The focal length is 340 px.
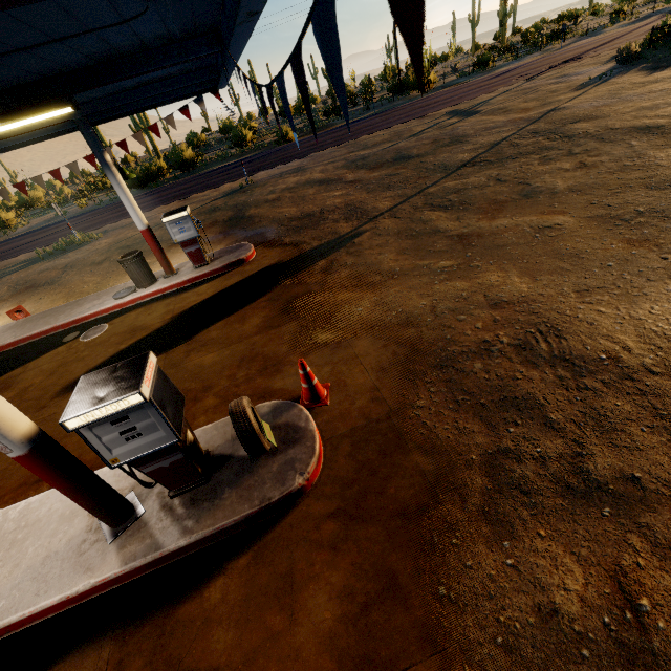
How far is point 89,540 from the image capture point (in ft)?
11.7

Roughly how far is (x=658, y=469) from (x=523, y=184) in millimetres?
8033

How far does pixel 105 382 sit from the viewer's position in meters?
3.07

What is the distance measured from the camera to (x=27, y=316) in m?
10.1

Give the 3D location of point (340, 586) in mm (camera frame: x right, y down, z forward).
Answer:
(41, 2156, 2881)

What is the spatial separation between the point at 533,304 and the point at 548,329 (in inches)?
25.4

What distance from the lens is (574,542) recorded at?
273 cm

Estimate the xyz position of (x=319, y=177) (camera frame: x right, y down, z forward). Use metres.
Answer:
(-0.70, -6.76, 14.37)

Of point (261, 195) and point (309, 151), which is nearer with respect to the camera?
point (261, 195)

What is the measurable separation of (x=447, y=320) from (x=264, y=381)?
120 inches

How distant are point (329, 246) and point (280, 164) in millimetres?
12411

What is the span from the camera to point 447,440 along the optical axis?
3740 mm

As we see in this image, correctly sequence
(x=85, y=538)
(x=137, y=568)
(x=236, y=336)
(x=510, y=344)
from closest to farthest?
1. (x=137, y=568)
2. (x=85, y=538)
3. (x=510, y=344)
4. (x=236, y=336)

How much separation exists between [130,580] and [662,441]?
5.31 metres

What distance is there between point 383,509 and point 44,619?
344 cm

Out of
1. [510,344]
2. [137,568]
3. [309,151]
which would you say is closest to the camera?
[137,568]

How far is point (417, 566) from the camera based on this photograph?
115 inches

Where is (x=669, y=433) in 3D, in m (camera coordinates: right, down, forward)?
(3.18, 0.93, 3.19)

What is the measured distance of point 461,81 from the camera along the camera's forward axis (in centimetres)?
2931

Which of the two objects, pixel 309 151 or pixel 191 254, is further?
pixel 309 151

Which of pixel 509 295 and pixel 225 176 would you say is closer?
pixel 509 295

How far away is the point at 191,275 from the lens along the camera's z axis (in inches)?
362

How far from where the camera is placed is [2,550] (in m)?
3.73
